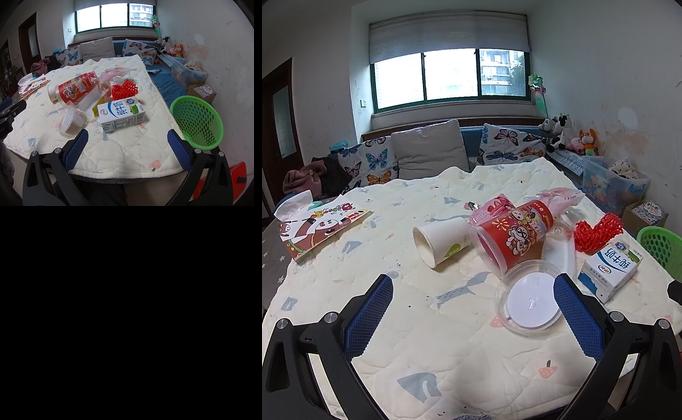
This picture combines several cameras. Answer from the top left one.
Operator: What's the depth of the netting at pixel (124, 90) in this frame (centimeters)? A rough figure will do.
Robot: 27 centimeters
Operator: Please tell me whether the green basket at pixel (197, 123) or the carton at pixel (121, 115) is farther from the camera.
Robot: the green basket
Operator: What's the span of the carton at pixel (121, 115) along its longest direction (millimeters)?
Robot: 106 millimeters
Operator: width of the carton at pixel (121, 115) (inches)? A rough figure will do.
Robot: 3 inches
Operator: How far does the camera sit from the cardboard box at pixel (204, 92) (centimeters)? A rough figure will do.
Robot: 75 centimeters
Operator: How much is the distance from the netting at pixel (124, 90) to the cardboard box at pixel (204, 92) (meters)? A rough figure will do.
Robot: 0.90 meters
